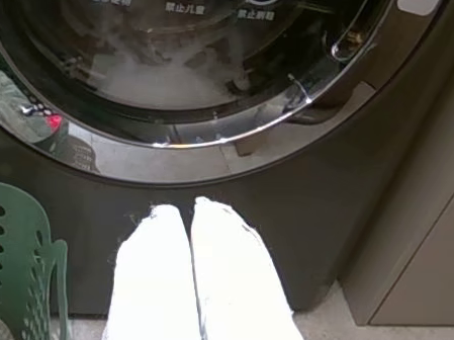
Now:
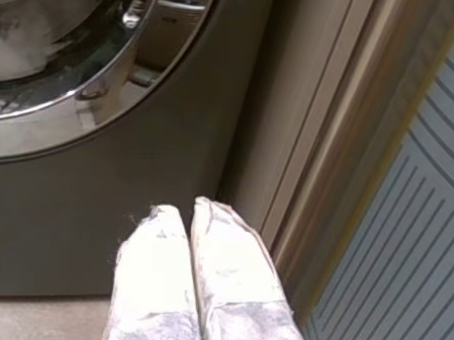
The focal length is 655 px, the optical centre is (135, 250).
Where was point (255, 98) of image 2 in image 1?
[426, 124]
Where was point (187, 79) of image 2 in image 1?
[378, 107]
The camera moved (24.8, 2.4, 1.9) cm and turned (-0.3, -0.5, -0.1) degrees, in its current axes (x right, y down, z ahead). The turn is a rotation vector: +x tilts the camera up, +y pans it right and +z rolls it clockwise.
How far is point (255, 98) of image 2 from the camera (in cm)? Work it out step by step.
In image 1: (426, 124)
Lens distortion: small
Corrected for the turn = (426, 124) rotated by (0.3, 0.5, 0.1) degrees = (433, 120)
Disparity in x = 433 − 255 = 178 px
Pixels from centre = 433 − 135 = 298 px
Depth = (focal length × move right − pixels from centre × move ahead) / disparity = (655 × 24.8 − 298 × 1.9) / 178 = (16244 − 566.2) / 178 = 15677.8 / 178 = 88.1 cm
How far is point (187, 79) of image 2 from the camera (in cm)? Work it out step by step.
In image 1: (378, 107)
Lens distortion: small
Corrected for the turn = (378, 107) rotated by (0.3, 0.5, 0.1) degrees = (385, 103)
Disparity in x = 385 − 187 = 198 px
Pixels from centre = 385 − 135 = 250 px
Depth = (focal length × move right − pixels from centre × move ahead) / disparity = (655 × 24.8 − 250 × 1.9) / 198 = (16244 − 475) / 198 = 15769 / 198 = 79.6 cm
